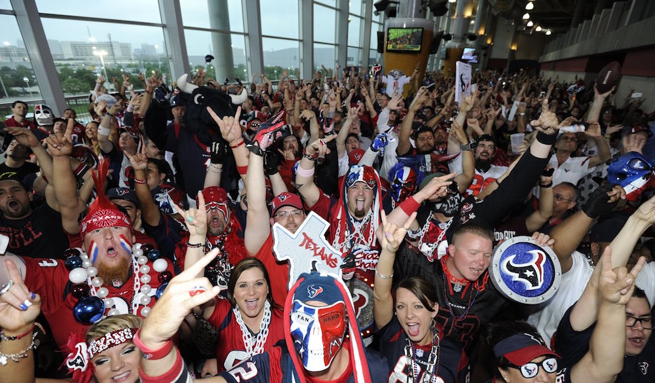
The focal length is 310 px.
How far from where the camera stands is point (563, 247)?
194cm

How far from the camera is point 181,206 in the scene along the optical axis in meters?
2.95

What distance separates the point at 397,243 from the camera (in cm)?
169

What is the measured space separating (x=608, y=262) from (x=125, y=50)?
10149 mm

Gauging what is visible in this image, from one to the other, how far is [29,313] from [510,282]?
223cm

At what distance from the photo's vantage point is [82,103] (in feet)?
24.5

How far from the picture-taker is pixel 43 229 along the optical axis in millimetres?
2510

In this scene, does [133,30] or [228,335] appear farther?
[133,30]

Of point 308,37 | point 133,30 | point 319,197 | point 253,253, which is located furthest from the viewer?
point 308,37

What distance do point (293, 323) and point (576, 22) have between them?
34.0 metres

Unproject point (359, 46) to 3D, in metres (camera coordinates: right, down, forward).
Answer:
(2.05, -9.41, 20.20)

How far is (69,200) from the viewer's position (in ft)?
7.57

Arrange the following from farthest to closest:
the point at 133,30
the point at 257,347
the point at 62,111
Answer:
the point at 133,30
the point at 62,111
the point at 257,347

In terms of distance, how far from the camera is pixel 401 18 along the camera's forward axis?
42.6ft

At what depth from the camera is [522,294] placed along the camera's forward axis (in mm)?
1736

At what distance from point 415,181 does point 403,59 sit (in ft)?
38.9

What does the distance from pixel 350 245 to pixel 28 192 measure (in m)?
2.68

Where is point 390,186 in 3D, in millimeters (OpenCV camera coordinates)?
(702, -51, 3469)

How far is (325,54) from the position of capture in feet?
56.2

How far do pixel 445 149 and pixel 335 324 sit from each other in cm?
387

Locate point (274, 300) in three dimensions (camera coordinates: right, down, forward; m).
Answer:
(-0.37, 0.76, 2.19)

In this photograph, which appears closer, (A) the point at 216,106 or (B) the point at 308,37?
(A) the point at 216,106

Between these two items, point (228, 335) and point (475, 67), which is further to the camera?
point (475, 67)
